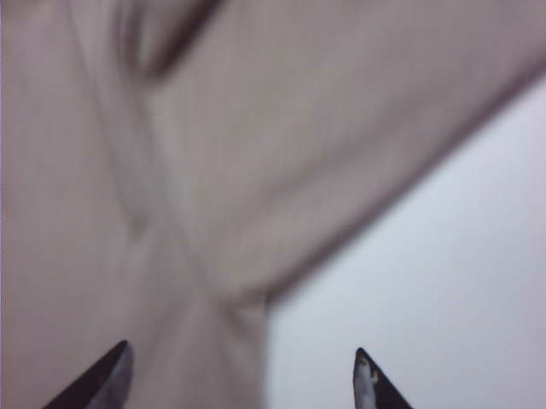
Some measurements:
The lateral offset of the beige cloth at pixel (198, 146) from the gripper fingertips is 0.037 meters left.
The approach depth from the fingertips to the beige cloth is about 0.133 meters.
